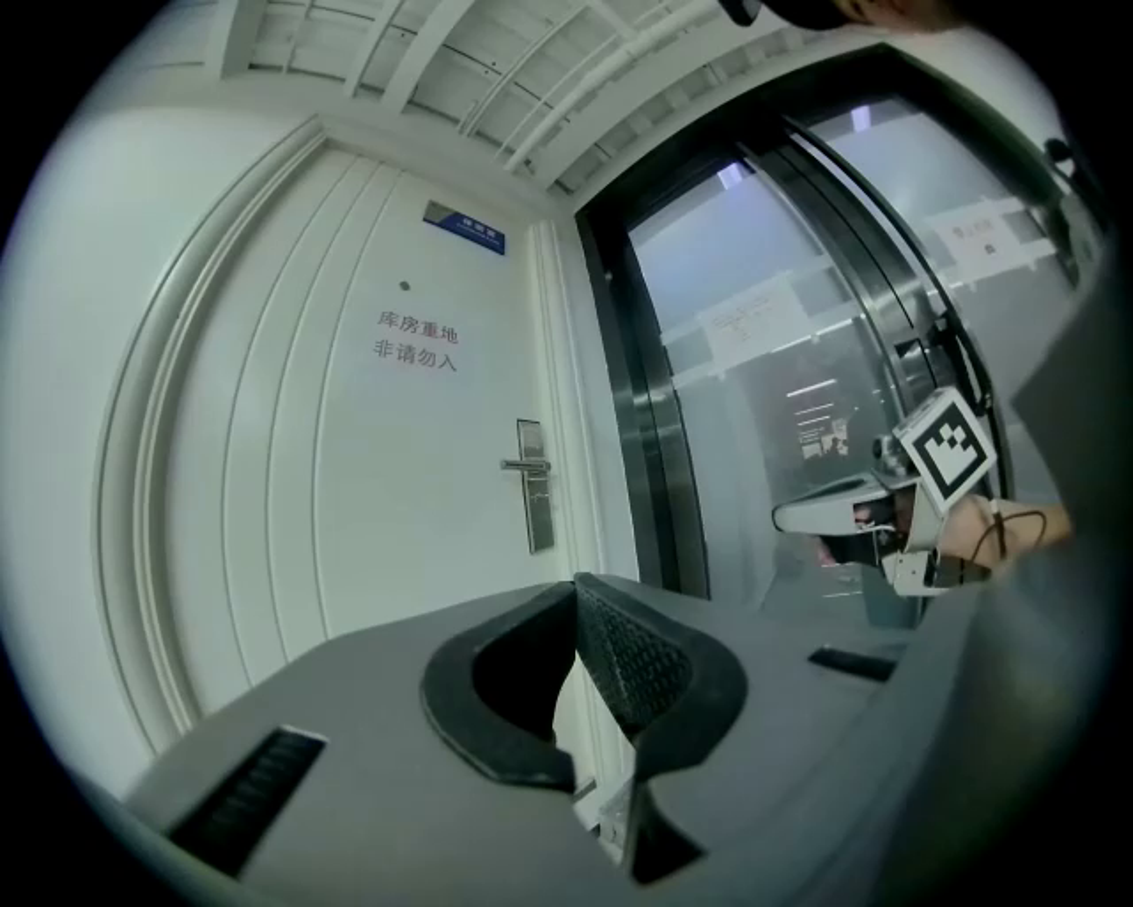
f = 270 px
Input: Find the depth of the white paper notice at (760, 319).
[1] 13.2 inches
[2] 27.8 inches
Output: 2
